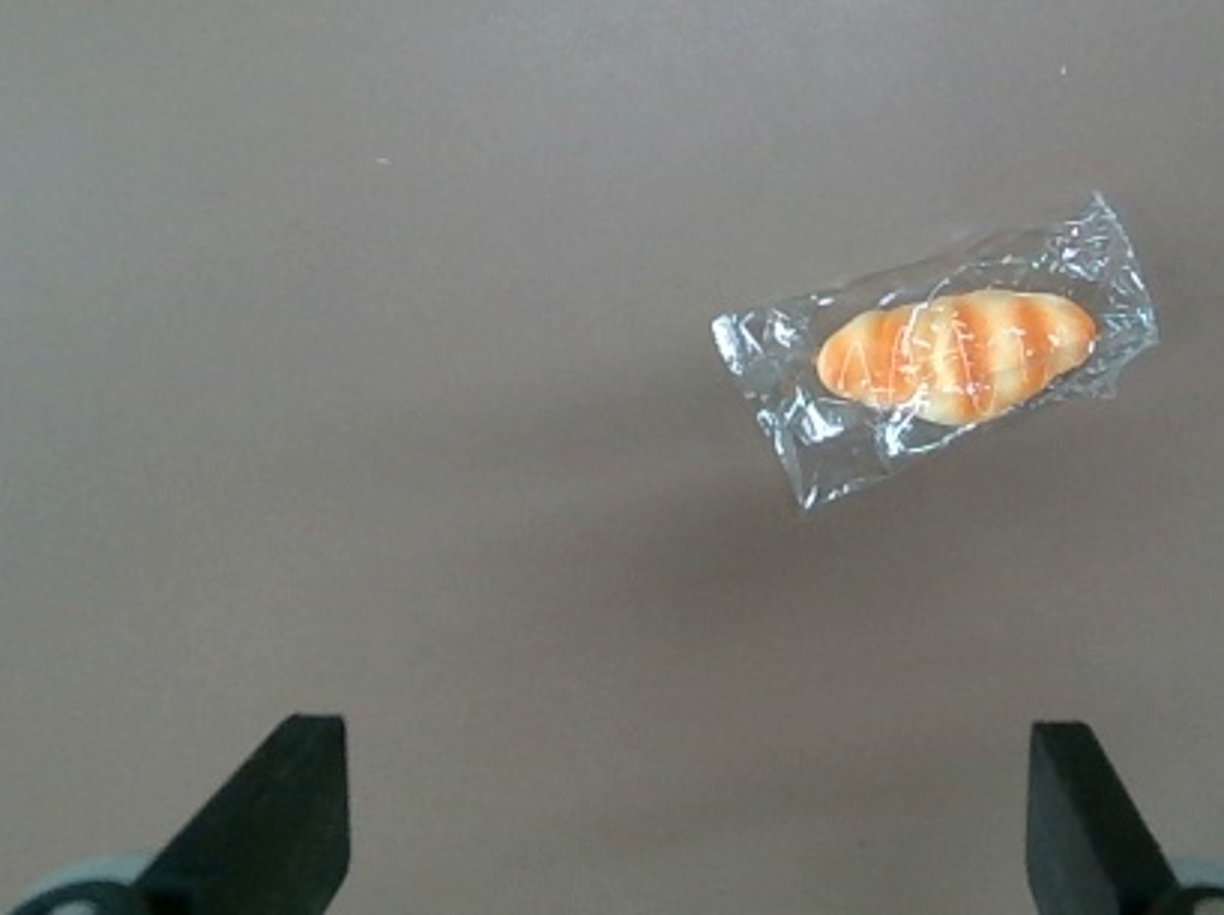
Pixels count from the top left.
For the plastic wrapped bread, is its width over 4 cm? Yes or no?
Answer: Yes
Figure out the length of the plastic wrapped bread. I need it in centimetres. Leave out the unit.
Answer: 20.0
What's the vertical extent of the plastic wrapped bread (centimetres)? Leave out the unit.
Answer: 3.0
